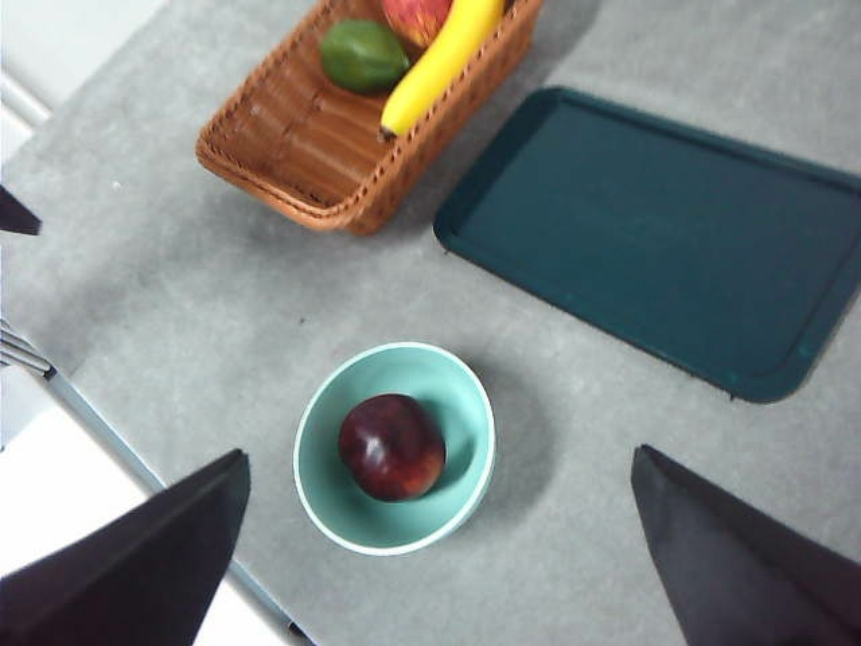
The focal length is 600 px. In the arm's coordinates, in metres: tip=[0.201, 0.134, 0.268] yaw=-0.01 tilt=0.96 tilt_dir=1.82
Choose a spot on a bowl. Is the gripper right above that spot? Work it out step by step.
Bowl: pixel (463, 392)
Spot straight below the gripper: (594, 606)
Offset right in the image ≈ -0.061 m
Offset up in the image ≈ 0.117 m
Image right, in the arm's axes = (cos(yaw), sin(yaw)) = (cos(-0.01), sin(-0.01)) = (1.000, -0.010)
Image up, in the arm's axes = (-sin(yaw), cos(yaw)) = (0.010, 1.000)
Move = offset right * image right + offset up * image up = -0.061 * (1.000, -0.010) + 0.117 * (0.010, 1.000) = (-0.060, 0.118) m
New position = tip + move = (0.201, 0.134) + (-0.060, 0.118) = (0.141, 0.252) m
Length of the move = sqrt((-0.060)^2 + 0.118^2) = 0.132 m
Lined up (within 0.02 m)? 0.132 >= 0.02, so no
